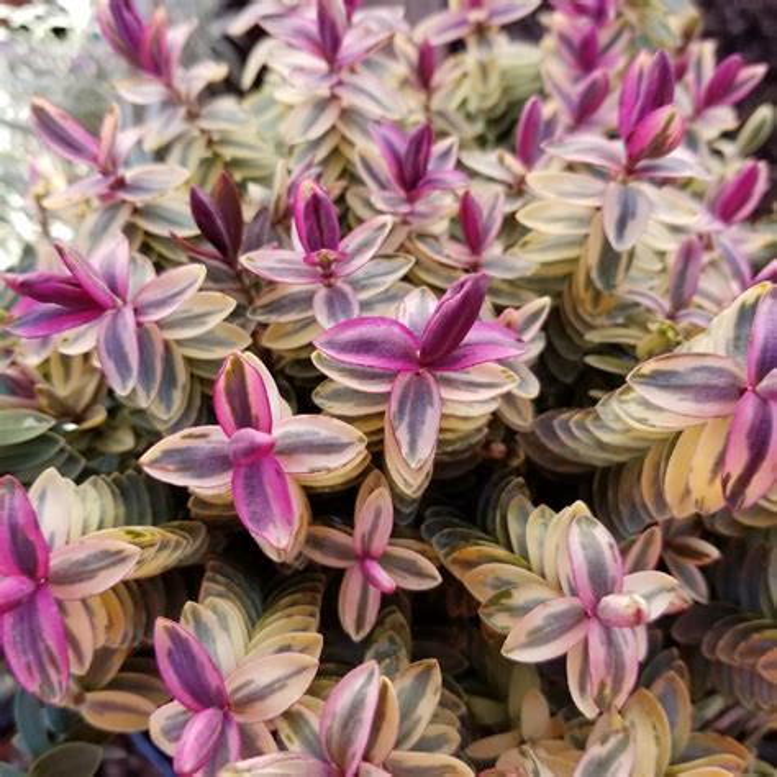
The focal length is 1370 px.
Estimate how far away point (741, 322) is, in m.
0.249
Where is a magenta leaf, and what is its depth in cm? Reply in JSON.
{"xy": [371, 345], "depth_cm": 24.7}
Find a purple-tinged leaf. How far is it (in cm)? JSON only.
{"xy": [689, 384], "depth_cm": 24.2}
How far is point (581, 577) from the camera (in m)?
0.253
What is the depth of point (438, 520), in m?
0.295
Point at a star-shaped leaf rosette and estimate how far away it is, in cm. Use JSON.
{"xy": [620, 169], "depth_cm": 30.0}
